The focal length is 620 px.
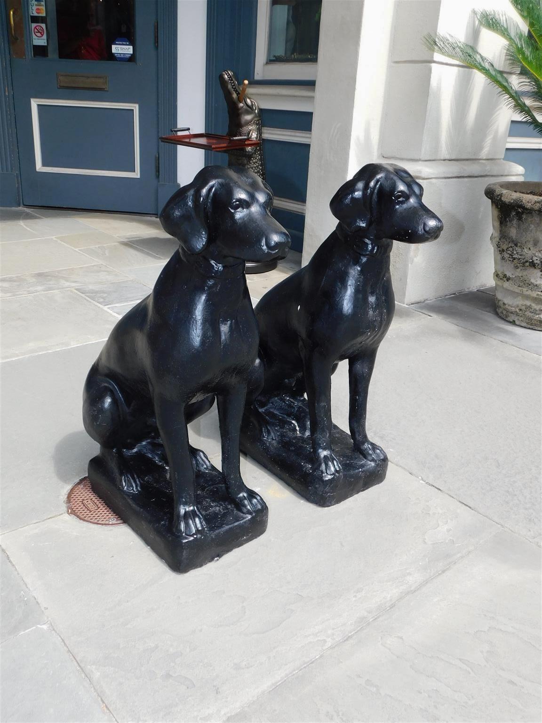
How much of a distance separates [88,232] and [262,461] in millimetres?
4366

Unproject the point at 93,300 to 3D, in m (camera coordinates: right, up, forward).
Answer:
(-1.18, 0.41, 4.14)

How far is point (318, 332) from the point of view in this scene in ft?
6.48

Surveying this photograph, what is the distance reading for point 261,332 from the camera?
231 centimetres

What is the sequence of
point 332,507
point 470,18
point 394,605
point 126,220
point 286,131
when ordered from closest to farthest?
1. point 394,605
2. point 332,507
3. point 470,18
4. point 286,131
5. point 126,220

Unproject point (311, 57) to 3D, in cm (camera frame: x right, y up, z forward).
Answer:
(36, 265, 543)

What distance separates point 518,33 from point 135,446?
3.64 metres

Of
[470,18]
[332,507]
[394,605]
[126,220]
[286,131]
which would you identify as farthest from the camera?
[126,220]

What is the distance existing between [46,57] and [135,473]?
5.85 m

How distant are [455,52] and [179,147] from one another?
11.5ft

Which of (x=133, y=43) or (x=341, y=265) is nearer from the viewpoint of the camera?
(x=341, y=265)

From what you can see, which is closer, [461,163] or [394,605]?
[394,605]

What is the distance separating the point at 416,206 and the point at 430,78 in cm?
272

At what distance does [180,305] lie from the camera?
1.55 metres

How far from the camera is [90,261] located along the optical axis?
16.4 feet

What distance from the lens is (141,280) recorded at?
4594mm

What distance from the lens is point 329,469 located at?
212 cm

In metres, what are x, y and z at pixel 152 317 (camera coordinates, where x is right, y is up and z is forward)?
(-0.31, 0.12, 1.62)

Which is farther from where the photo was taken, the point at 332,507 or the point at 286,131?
the point at 286,131

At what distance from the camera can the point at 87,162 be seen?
6738 mm

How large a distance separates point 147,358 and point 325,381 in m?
0.64

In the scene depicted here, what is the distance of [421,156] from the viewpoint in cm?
418

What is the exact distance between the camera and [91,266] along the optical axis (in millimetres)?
4891
